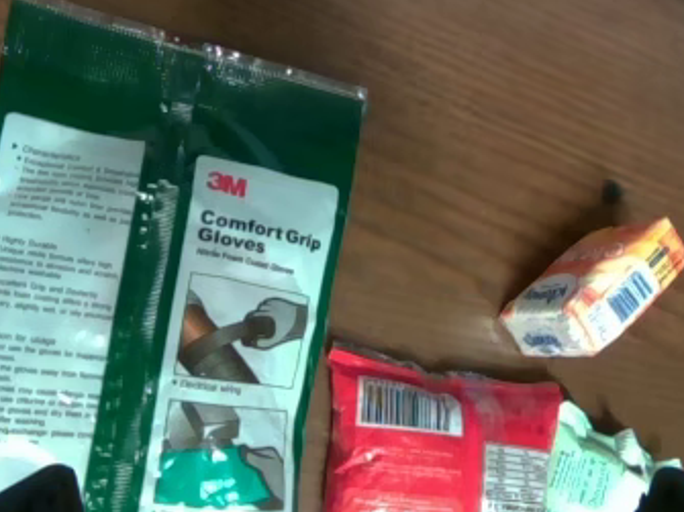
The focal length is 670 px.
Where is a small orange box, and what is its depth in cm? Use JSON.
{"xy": [607, 278], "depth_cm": 28.0}
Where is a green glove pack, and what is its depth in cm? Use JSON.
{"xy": [168, 166], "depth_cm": 25.4}
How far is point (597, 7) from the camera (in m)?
0.359
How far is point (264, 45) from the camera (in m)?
0.287
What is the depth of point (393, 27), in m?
0.311
